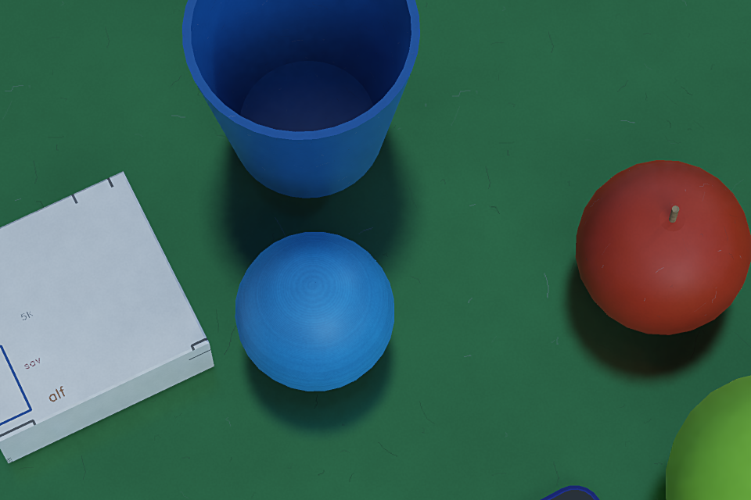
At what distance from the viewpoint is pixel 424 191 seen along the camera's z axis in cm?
91.7

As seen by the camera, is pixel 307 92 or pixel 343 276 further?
pixel 307 92

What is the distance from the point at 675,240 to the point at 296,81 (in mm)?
167

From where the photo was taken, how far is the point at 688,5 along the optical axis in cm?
94.3

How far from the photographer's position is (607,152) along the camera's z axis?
0.92 m

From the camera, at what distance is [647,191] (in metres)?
0.86

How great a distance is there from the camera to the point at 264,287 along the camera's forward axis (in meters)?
0.85

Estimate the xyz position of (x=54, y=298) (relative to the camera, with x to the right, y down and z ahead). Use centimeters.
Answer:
(-11.4, 1.7, 87.2)

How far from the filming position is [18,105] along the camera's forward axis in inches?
36.57

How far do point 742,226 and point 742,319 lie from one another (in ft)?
0.17

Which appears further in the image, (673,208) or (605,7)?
(605,7)

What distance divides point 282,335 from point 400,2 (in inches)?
4.85

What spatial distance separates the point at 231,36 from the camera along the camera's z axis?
2.917ft

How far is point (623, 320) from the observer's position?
2.854ft

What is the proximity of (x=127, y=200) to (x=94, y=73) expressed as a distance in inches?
2.83

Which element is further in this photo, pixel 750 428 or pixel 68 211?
pixel 68 211

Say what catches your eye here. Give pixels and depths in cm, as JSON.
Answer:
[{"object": "cup", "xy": [303, 83], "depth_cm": 92.7}]

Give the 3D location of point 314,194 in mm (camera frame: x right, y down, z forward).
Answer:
(-23, -21, 910)
